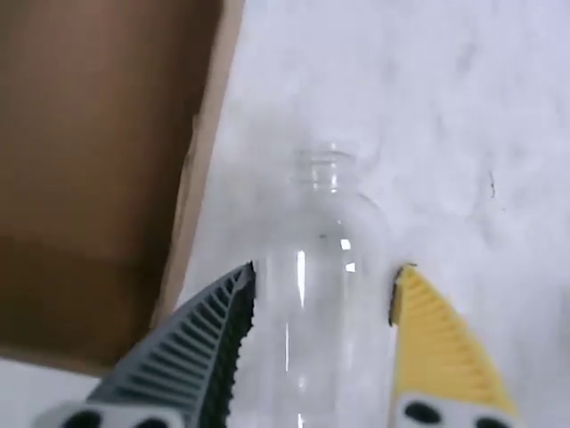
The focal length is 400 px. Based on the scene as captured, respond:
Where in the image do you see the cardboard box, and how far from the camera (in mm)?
[98,160], 137 mm

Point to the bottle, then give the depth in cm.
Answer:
[313, 233], 14.5 cm

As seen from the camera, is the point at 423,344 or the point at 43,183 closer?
the point at 423,344

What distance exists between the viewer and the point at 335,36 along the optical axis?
0.431 ft

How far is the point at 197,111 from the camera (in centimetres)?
13.5

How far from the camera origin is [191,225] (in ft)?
0.47

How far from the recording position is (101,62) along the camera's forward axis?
13.1 centimetres

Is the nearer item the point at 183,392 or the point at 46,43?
the point at 183,392

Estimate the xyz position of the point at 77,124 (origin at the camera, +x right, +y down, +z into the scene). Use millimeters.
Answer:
(-69, -30, 135)

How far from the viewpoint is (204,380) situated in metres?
0.09

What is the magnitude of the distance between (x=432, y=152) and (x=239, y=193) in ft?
0.23

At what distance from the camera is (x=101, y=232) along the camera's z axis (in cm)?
14.1

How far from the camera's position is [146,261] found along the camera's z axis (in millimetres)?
144

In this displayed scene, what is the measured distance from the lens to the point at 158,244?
143 millimetres

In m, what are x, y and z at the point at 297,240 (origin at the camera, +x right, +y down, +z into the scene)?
(0.004, 0.009, 0.145)

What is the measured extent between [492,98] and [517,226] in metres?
0.05

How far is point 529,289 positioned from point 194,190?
13.0 cm

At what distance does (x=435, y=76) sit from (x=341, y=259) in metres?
0.07

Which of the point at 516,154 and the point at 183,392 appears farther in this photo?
the point at 516,154
